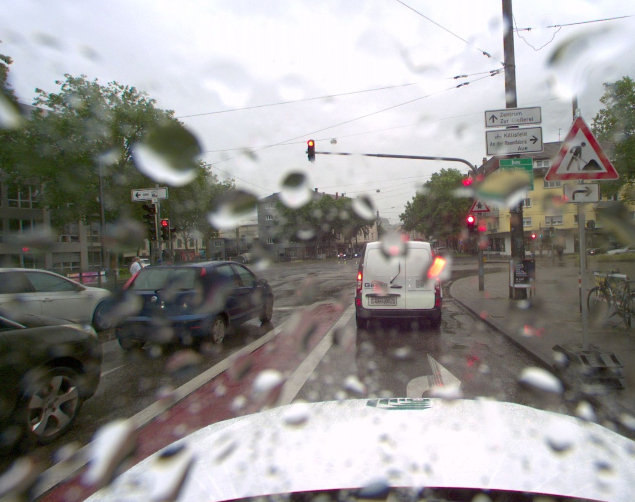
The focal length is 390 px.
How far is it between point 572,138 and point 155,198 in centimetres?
1599

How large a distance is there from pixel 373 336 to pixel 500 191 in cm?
672

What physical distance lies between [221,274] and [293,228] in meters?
74.0

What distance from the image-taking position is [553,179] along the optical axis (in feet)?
13.0

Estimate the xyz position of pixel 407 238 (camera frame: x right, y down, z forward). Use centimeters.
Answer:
(177, -25, 738)

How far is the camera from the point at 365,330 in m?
7.41

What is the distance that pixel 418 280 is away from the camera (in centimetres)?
729

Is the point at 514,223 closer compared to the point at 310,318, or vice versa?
the point at 310,318

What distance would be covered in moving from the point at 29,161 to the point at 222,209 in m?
36.5

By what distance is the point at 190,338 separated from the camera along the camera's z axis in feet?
21.8

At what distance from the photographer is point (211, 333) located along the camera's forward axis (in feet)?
22.0

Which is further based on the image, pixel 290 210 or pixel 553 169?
pixel 290 210

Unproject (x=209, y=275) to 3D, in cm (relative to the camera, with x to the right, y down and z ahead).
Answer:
(-172, 40, 691)

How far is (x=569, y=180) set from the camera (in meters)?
3.94

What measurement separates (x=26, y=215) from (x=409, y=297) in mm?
57918

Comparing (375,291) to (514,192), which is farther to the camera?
(514,192)

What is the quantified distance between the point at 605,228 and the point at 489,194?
49.1 metres

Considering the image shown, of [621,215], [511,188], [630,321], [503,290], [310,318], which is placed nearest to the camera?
[630,321]

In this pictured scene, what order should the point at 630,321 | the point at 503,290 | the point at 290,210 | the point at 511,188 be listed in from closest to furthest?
the point at 630,321, the point at 511,188, the point at 503,290, the point at 290,210

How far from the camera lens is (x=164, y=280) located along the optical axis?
672 cm

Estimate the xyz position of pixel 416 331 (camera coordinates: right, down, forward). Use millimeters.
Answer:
(1908, 1512, 7162)

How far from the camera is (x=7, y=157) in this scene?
1444 inches

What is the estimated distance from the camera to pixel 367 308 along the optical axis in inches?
294
